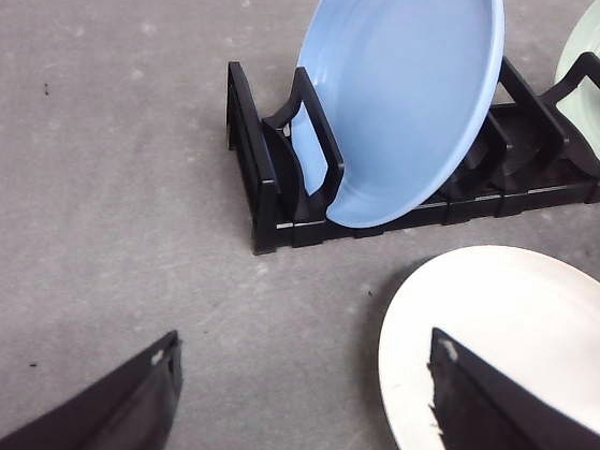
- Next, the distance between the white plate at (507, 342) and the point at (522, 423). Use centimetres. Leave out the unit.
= 28.0
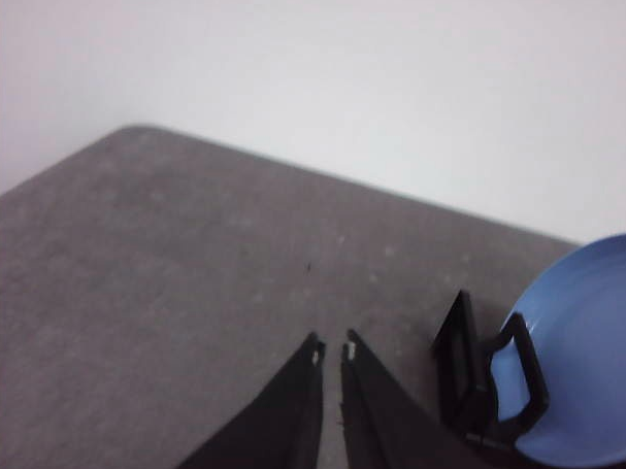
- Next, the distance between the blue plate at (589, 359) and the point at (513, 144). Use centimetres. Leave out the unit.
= 41.4
